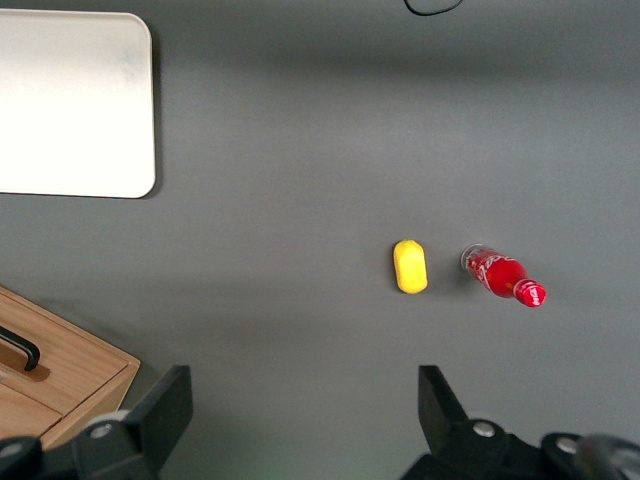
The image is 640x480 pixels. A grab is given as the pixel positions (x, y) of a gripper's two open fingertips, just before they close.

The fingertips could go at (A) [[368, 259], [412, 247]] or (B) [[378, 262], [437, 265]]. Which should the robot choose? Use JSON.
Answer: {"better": "B", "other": "finger_hits_object"}

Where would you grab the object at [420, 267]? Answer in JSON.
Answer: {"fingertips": [[387, 268], [428, 262]]}

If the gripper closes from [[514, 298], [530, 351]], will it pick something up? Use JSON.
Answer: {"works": false, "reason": "finger_hits_object"}

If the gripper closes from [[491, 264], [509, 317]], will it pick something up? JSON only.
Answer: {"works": false, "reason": "slips"}

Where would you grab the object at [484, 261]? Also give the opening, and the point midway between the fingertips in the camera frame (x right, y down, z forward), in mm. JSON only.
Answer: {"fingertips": [[492, 298], [548, 271]], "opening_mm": 69, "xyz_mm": [225, 51, 441]}

